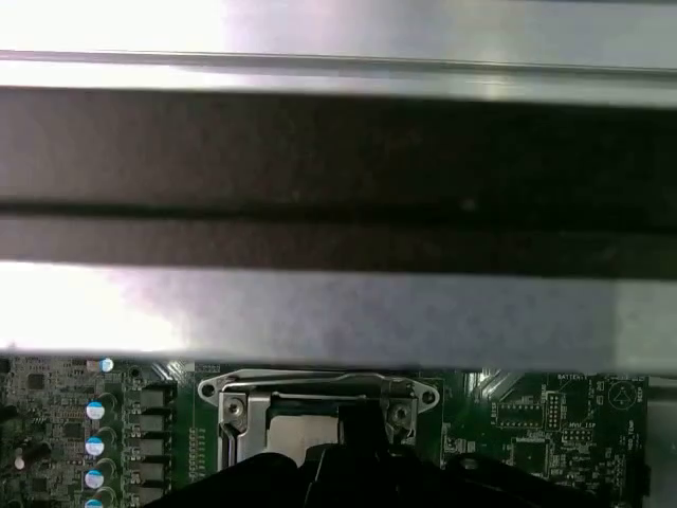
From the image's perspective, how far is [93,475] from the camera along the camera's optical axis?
0.561ft

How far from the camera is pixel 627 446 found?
7.13 inches

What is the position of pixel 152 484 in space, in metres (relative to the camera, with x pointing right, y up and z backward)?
(-0.078, -0.095, -0.176)

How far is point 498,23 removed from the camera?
0.199m

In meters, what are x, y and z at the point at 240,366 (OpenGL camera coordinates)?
(-0.041, -0.046, -0.179)

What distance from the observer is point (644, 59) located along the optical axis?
201 millimetres

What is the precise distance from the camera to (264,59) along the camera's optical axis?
197mm

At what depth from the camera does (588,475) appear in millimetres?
181

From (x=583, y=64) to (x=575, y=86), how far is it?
11mm

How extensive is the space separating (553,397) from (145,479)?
0.178 m

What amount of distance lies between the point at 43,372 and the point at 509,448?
20.4cm

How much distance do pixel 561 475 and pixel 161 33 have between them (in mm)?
272

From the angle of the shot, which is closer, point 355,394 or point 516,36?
point 355,394

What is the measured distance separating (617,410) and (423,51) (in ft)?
0.606

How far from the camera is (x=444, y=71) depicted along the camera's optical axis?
0.652 feet

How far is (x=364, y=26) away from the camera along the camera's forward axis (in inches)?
7.82

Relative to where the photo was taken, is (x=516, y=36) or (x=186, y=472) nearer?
(x=186, y=472)

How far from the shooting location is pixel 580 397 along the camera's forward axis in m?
0.180

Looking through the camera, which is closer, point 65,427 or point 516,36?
point 65,427

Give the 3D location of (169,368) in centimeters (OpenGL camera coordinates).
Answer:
(-7.2, -4.7, -18.0)

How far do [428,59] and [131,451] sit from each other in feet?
0.729
